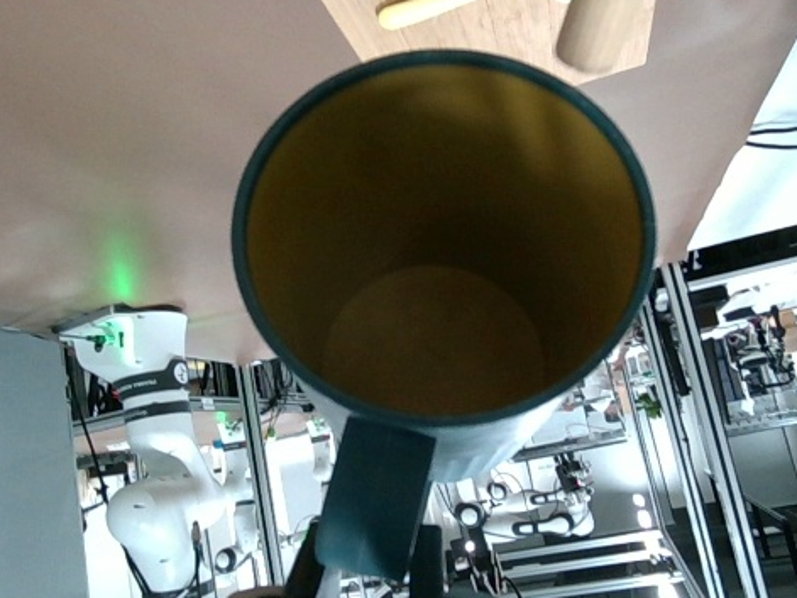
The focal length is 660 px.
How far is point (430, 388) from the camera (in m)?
0.18
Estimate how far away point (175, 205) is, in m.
0.75
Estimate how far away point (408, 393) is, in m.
0.18
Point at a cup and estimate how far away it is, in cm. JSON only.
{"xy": [445, 236], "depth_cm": 18.1}
